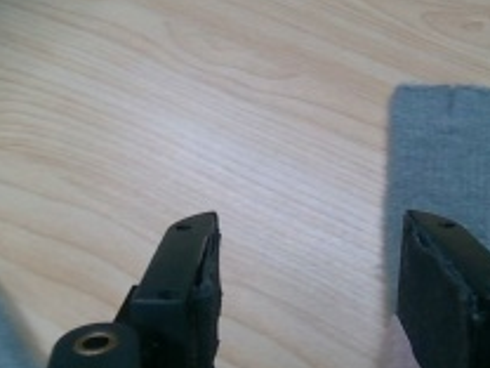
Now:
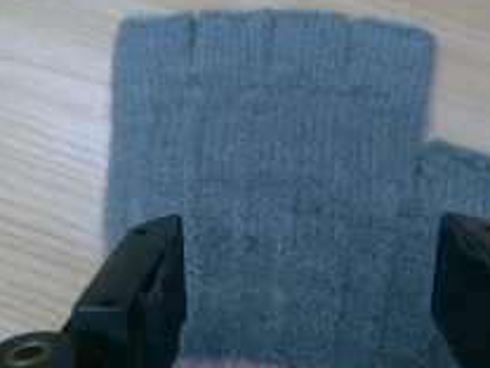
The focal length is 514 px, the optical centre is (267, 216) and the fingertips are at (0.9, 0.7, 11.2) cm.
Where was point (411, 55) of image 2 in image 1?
out of view
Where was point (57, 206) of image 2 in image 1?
[348, 203]
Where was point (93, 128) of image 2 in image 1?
[373, 156]
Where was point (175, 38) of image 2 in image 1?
[439, 101]
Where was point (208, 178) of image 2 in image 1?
[468, 195]
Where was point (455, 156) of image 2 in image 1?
out of view
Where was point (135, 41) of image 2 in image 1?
[408, 100]
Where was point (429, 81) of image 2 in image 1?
out of view
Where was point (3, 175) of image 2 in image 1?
[307, 178]
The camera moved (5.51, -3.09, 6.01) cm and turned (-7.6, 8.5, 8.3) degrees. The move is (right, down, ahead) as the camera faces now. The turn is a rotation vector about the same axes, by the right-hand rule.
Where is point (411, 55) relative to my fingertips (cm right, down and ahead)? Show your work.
Match in image 1: out of view, so can't triangulate
Estimated depth ≈ 14.8 cm
Right of the camera = (x − centre x) × depth ÷ focal length = (411 − 267) × 14.8 ÷ 514 = 4.1 cm
Down from the camera = (y − centre y) × depth ÷ focal length = (55 − 216) × 14.8 ÷ 514 = -4.6 cm
Offset = (right, down, depth) − fingertips = (4.1, -4.6, 14.8) − (0.9, 0.7, 11.2) = (3.2, -5.3, 3.6) cm
Is that point where the fingertips would close? no
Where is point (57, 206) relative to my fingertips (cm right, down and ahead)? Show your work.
Match in image 1: (348, 203)
Lens distortion: small
With the camera's turn undone = (348, 203) rotated by (7.6, -8.5, -8.3) degrees = (264, 129)
Parallax in x = 264 − 57 = 207 px
Pixels from centre = 264 − 267 = -3 px
Depth = (focal length × move right − pixels from centre × move ahead) ÷ parallax = (514 × 5.51 − (-3) × 6.01) ÷ 207 = (2832.14 − (-18.03)) ÷ 207 = 2850.17 ÷ 207 = 13.8 cm
Right of the camera = (x − centre x) × depth ÷ focal length = (57 − 267) × 13.8 ÷ 514 = -5.6 cm
Down from the camera = (y − centre y) × depth ÷ focal length = (206 − 216) × 13.8 ÷ 514 = -0.3 cm
Offset = (right, down, depth) − fingertips = (-5.6, -0.3, 13.8) − (0.9, 0.7, 11.2) = (-6.5, -1.0, 2.6) cm
Is that point where the fingertips would close? no
